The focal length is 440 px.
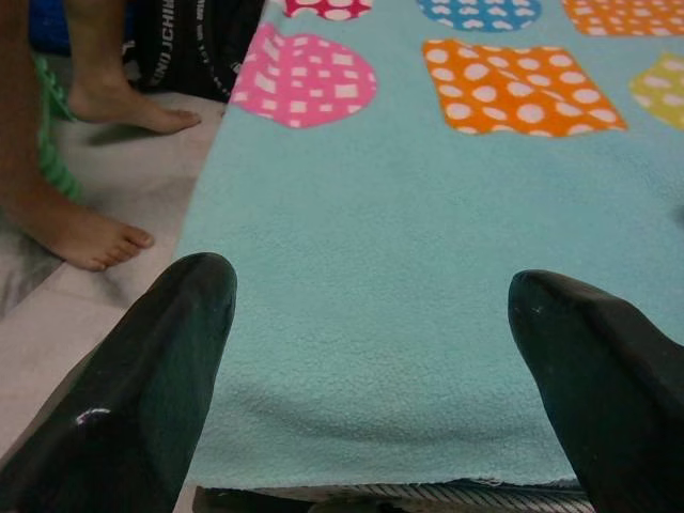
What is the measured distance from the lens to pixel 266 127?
0.31 meters

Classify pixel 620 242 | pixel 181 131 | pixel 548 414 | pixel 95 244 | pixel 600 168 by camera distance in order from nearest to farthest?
pixel 548 414 < pixel 620 242 < pixel 600 168 < pixel 95 244 < pixel 181 131

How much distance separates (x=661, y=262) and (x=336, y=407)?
20.1 centimetres

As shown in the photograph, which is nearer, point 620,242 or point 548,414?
point 548,414

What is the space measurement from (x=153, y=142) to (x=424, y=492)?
37.07 inches

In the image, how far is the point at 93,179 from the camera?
88.8 centimetres

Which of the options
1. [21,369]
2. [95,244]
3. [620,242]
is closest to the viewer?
[620,242]

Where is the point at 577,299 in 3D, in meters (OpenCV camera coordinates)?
(0.042, 0.008, 0.077)

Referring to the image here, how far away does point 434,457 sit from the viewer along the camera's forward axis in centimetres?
19.4

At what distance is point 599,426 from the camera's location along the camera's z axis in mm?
69

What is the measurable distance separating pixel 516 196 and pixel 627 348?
227 mm

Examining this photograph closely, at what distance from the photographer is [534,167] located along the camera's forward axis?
0.29 meters

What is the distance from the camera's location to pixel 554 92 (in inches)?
14.03

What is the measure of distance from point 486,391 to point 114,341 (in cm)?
17.3

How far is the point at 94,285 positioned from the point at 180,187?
0.25 m

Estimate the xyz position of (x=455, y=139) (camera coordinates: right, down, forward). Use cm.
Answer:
(8.2, -8.2, 30.9)

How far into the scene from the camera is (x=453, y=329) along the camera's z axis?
21.3 cm

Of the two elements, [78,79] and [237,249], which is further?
[78,79]

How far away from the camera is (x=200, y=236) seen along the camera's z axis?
0.24 m

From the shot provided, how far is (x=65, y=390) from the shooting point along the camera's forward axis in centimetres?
5.8

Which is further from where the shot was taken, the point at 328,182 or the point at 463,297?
the point at 328,182

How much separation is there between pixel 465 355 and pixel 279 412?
0.09m

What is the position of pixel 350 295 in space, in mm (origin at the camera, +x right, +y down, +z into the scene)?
(4, 22, 224)
